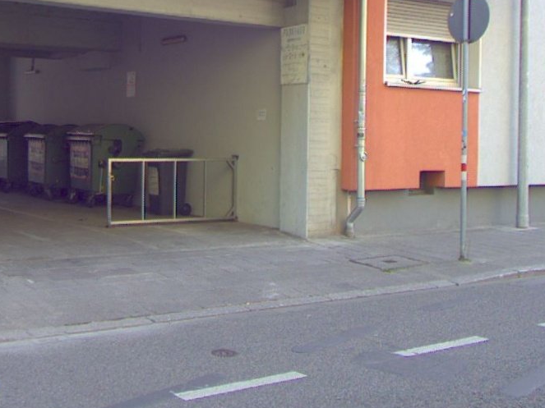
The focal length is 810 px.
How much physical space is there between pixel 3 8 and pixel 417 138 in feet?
23.5

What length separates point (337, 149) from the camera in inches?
460

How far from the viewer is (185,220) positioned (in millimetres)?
11741

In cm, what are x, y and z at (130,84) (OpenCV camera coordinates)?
(-261, -212, 1473)

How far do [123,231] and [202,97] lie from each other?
353cm

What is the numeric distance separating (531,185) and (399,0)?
4.25 metres

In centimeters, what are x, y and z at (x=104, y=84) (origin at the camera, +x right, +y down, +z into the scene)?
(-326, -224, 1548)

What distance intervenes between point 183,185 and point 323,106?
320 cm

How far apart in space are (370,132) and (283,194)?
150cm

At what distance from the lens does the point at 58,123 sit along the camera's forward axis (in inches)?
587

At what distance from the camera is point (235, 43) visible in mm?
12501

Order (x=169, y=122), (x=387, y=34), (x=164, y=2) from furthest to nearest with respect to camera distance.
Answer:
(x=169, y=122) → (x=387, y=34) → (x=164, y=2)

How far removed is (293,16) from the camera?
1130 centimetres

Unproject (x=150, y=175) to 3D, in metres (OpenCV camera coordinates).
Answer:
(-2.00, -0.44, 13.17)

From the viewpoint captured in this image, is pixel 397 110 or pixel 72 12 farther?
pixel 72 12

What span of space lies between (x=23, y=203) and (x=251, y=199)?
393 cm

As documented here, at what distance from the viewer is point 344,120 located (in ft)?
38.0

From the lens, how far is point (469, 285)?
905cm

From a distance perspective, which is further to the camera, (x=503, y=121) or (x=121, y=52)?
(x=121, y=52)

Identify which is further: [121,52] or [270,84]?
[121,52]

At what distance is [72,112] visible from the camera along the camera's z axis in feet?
54.3

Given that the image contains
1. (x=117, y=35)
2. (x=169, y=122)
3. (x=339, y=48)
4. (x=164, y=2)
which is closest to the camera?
(x=164, y=2)

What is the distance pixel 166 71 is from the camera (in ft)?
45.6
